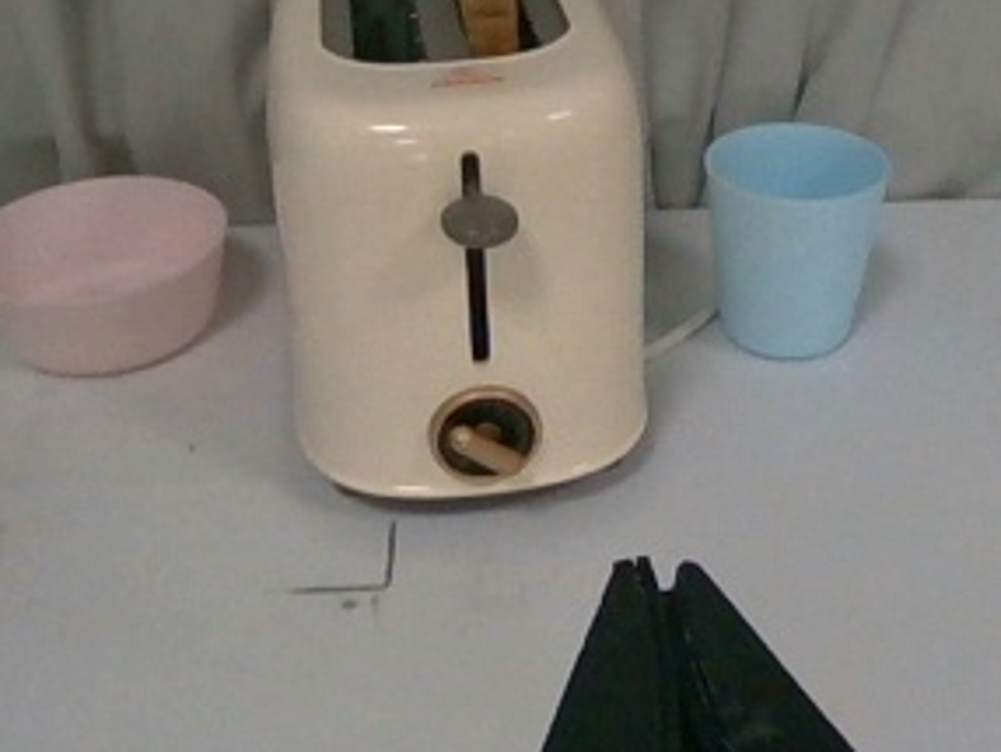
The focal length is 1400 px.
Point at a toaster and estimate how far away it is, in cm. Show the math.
Pixel: (460, 190)
Edges: (278, 215), (642, 210)
Size in the image = √((642 - 278)² + (215 - 210)²) = 364 px
Actual size ≈ 12.5 cm
Depth = focal length · actual size / size in the image = 1400 · 12.5 / 364 = 48.1 cm
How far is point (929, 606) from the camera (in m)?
0.47
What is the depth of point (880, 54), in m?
0.66
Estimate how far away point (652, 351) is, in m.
0.60
